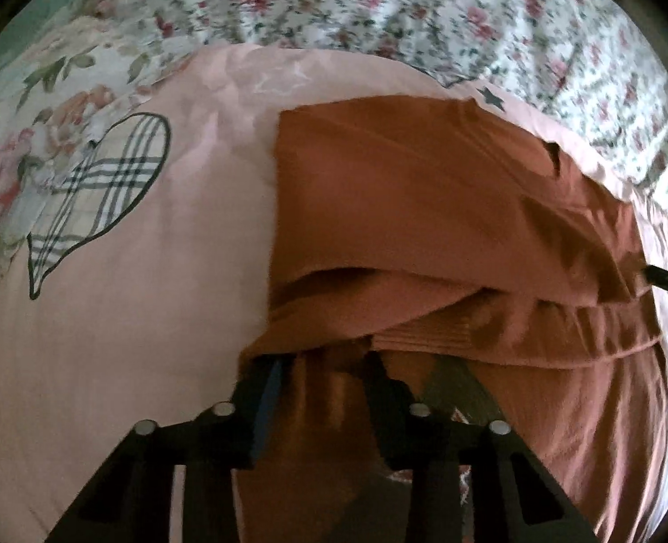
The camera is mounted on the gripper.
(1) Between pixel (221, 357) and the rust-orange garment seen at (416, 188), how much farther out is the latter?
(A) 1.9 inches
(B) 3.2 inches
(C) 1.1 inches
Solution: C
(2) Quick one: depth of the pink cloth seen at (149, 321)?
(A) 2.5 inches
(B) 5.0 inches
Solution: B
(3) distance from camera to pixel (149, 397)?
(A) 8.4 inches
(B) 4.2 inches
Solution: B
